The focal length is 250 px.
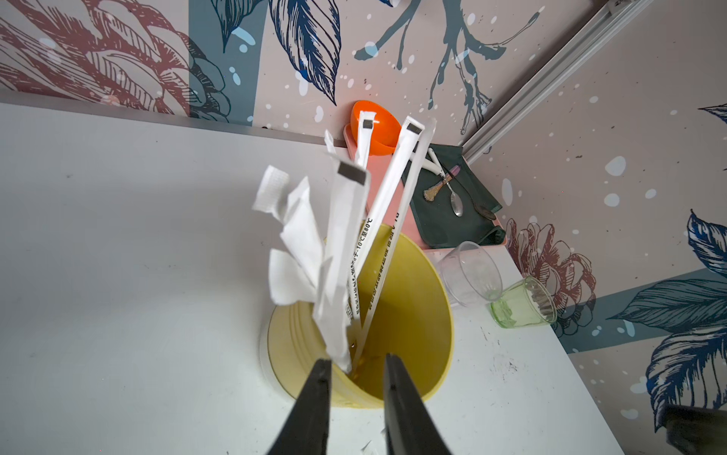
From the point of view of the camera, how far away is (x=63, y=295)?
8.21 inches

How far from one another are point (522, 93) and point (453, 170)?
0.739ft

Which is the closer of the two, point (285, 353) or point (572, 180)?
point (285, 353)

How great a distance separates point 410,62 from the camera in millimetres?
469

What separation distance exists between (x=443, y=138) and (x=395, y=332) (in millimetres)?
579

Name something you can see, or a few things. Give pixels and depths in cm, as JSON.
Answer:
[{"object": "storage container", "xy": [417, 315], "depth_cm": 21.7}, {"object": "straws", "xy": [340, 252], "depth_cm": 9.8}]

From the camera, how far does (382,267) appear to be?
0.206 meters

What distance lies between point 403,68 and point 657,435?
0.795m

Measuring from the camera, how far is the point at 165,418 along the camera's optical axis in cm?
20.3

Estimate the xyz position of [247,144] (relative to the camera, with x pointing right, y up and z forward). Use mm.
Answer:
(-164, 107, 378)

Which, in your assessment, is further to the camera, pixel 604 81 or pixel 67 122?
pixel 604 81

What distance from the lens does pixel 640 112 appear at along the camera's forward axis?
467mm

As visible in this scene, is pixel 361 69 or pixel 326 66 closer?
pixel 326 66

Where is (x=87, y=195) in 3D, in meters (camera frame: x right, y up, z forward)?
(-0.267, 0.025, 0.250)

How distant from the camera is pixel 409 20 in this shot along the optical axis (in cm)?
40.4

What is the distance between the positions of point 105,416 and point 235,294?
119mm

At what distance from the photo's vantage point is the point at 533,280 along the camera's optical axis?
0.439 meters

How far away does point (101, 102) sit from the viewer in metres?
0.324
